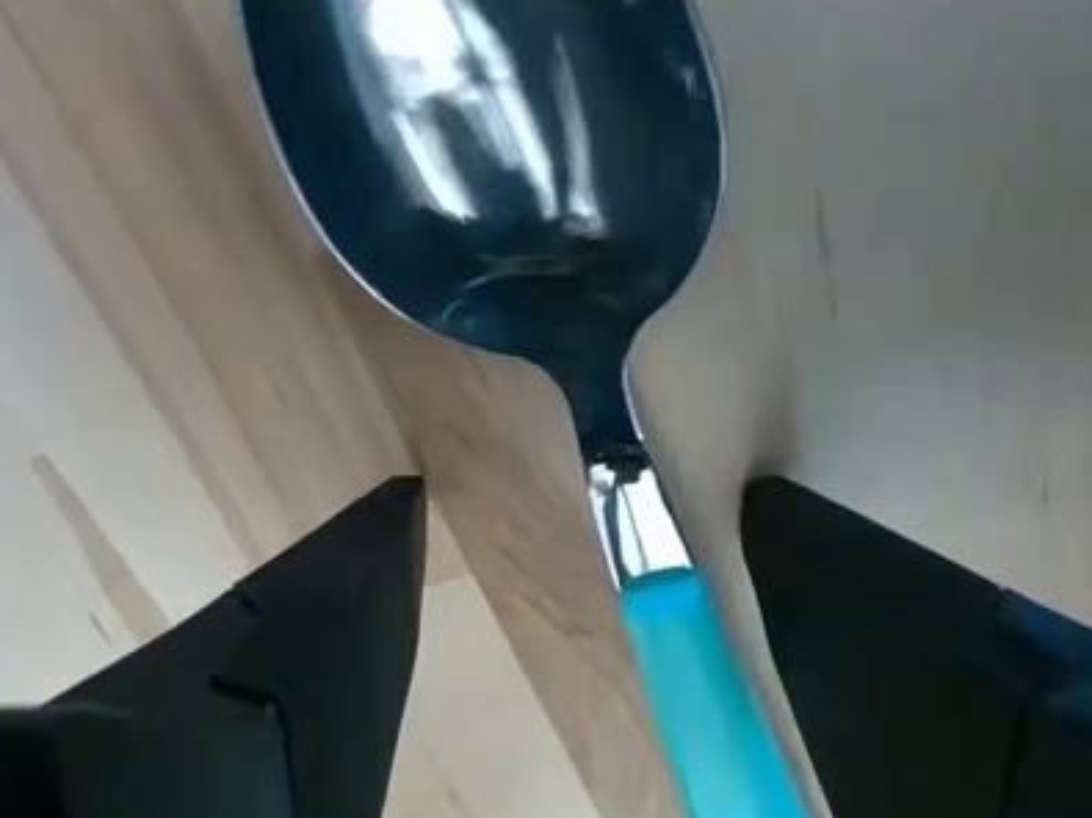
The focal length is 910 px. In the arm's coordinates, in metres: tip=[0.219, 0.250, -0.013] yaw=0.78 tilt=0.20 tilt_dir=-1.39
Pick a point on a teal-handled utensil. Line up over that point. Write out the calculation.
Teal-handled utensil: pixel (496, 227)
Where the gripper would land: (617, 532)
Offset right in the picture ≈ -0.014 m
Offset up in the picture ≈ 0.040 m
Picture right, in the arm's axes = (cos(yaw), sin(yaw)) = (cos(0.78), sin(0.78)) = (0.711, 0.703)
Picture up, in the arm's axes = (-sin(yaw), cos(yaw)) = (-0.703, 0.711)
Move = offset right × picture right + offset up × picture up = -0.014 × (0.711, 0.703) + 0.040 × (-0.703, 0.711) = (-0.038, 0.019) m
Goal = tip + move = (0.219, 0.250) + (-0.038, 0.019) = (0.181, 0.269) m
Length of the move = √((-0.038)² + 0.019²) = 0.042 m
Already lined up (within 0.02 m)? 0.042 ≥ 0.02, so no
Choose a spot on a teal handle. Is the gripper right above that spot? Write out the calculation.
Teal handle: pixel (670, 595)
Where the gripper would land: (617, 532)
Offset right in the picture ≈ 0.006 m
Offset up in the picture ≈ 0.001 m
Picture right, in the arm's axes = (cos(yaw), sin(yaw)) = (cos(0.78), sin(0.78)) = (0.711, 0.703)
Picture up, in the arm's axes = (-sin(yaw), cos(yaw)) = (-0.703, 0.711)
Move = offset right × picture right + offset up × picture up = 0.006 × (0.711, 0.703) + 0.001 × (-0.703, 0.711) = (0.004, 0.005) m
Goal = tip + move = (0.219, 0.250) + (0.004, 0.005) = (0.223, 0.255) m
Length of the move = √(0.004² + 0.005²) = 0.006 m
Lined up (within 0.02 m)? 0.006 < 0.02, so yes
